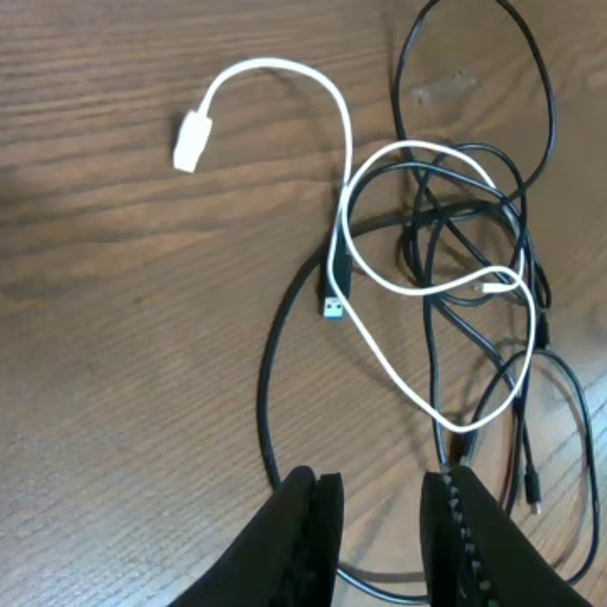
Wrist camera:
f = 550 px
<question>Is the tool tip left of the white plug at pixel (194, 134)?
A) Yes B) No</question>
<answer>B) No</answer>
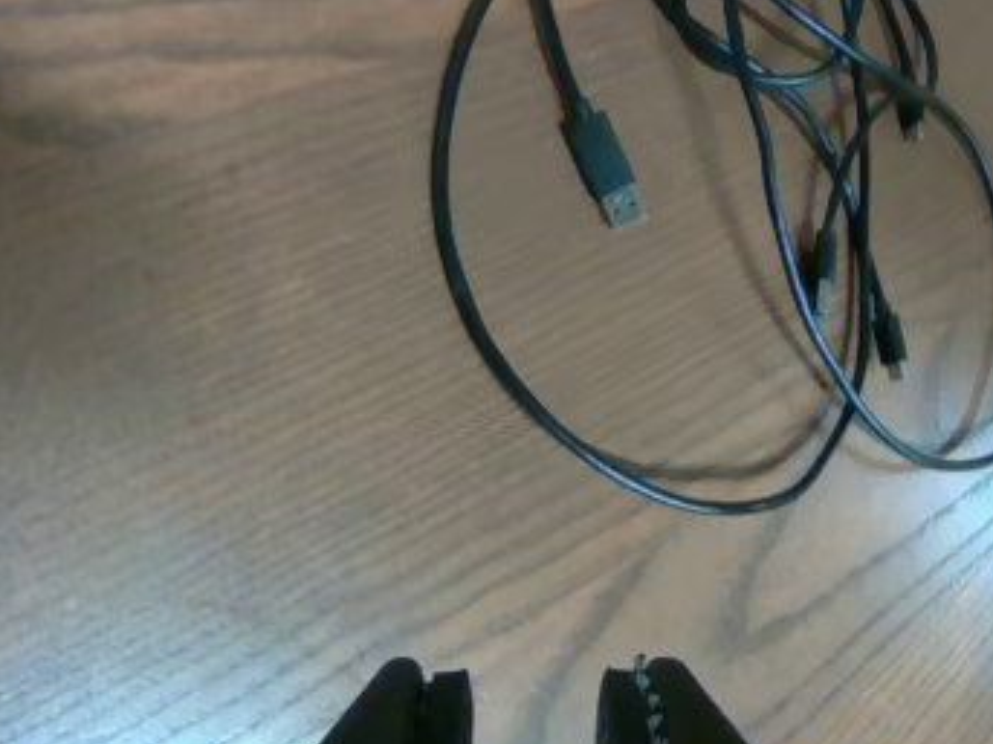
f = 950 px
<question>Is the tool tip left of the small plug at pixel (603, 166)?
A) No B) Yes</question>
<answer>B) Yes</answer>
